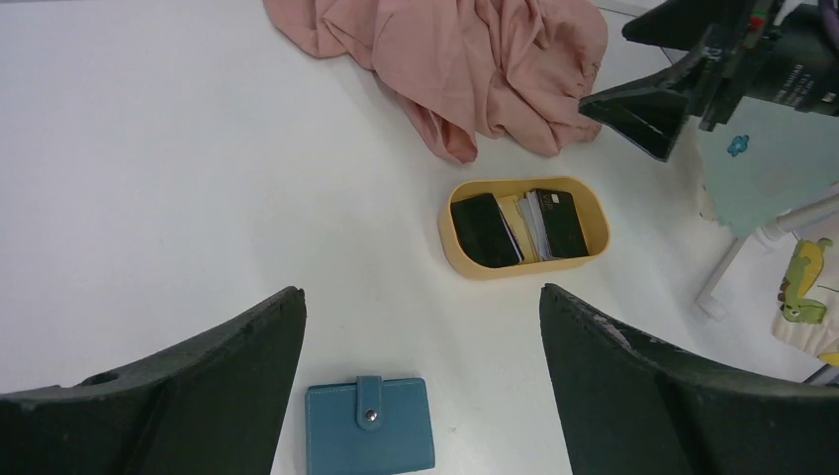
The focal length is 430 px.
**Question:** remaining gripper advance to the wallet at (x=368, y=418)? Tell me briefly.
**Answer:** 0.029 meters or so.

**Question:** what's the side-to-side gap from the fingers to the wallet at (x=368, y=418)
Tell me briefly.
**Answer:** Roughly 0.045 meters to the left.

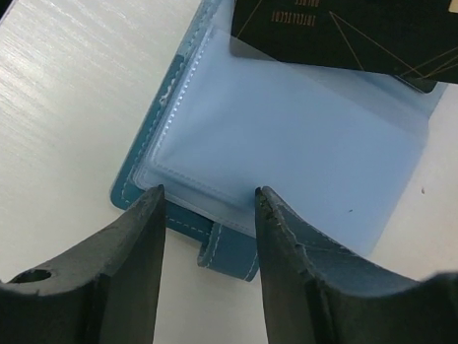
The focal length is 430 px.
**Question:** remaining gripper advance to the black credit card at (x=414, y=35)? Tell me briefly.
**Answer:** 0.041 meters or so.

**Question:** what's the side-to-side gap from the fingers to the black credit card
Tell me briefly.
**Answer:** Roughly 0.071 meters to the right.

